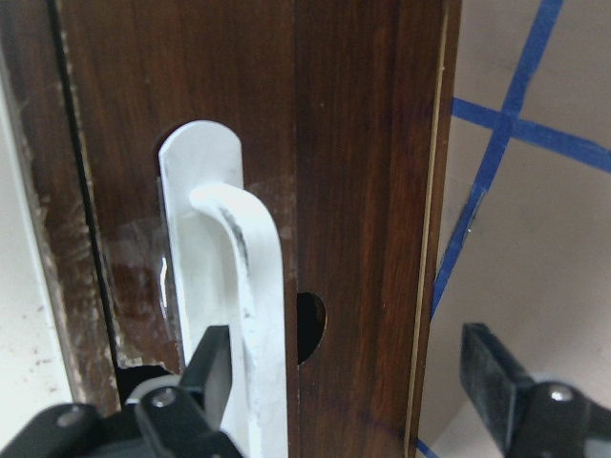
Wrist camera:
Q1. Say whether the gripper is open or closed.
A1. Open

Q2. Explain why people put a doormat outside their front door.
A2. People use a doormat to wipe dirt and water off their shoes before going inside.

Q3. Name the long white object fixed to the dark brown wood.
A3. A handle

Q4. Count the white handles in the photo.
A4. There is one white handle.

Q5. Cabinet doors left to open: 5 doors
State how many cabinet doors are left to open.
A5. 5 doors

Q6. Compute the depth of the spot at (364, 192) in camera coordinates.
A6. 21.5 cm

